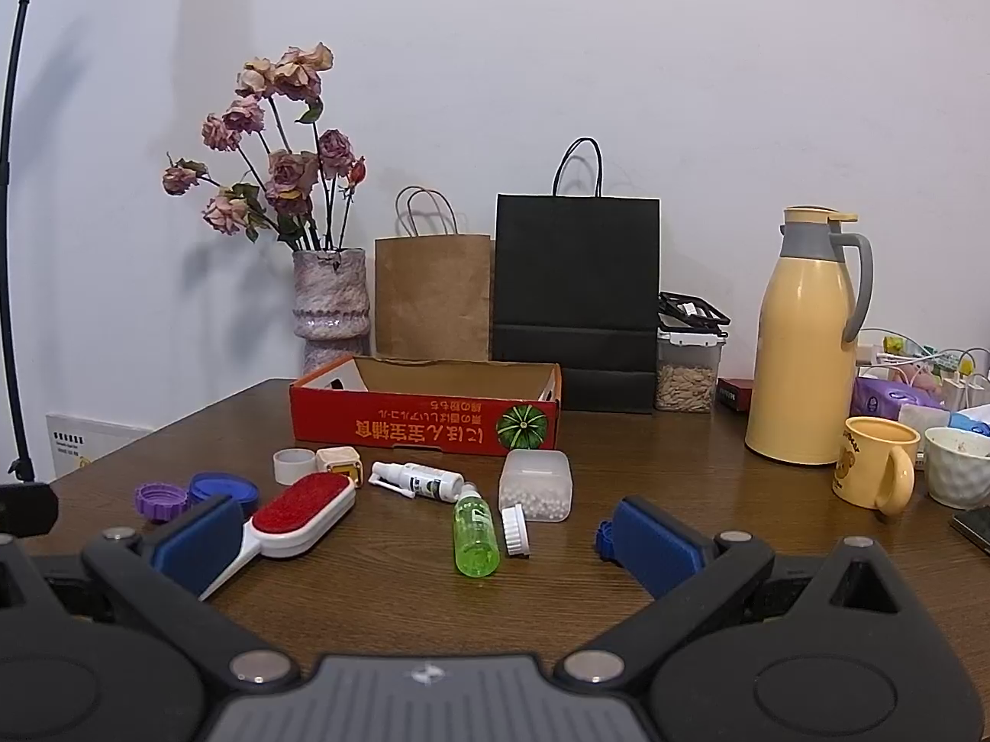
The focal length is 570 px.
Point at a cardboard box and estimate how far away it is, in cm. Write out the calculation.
Position in the image: (481, 408)
Opposite edges: (290, 400), (559, 411)
Size in the image = sqrt((559 - 290)^2 + (411 - 400)^2) = 269 px
Real size ≈ 32.3 cm
Distance = focal length * real size / size in the image = 570 * 32.3 / 269 = 68.4 cm
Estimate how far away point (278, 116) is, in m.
0.984
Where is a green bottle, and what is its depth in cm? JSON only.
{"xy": [476, 553], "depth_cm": 39.3}
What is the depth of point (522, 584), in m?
0.388
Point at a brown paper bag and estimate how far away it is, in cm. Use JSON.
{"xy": [430, 281], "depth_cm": 91.9}
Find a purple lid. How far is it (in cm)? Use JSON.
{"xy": [159, 501], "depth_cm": 45.5}
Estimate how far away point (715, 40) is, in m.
0.782
